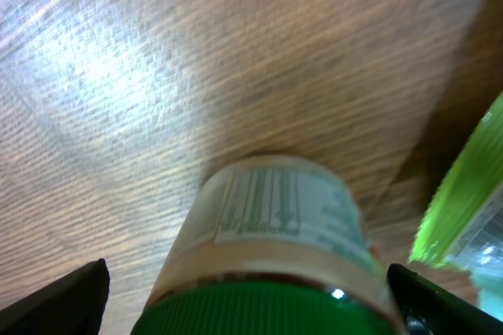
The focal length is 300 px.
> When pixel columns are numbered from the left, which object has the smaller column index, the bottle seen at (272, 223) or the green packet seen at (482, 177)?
the bottle
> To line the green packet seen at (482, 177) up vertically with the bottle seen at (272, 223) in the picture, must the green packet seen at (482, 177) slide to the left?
yes
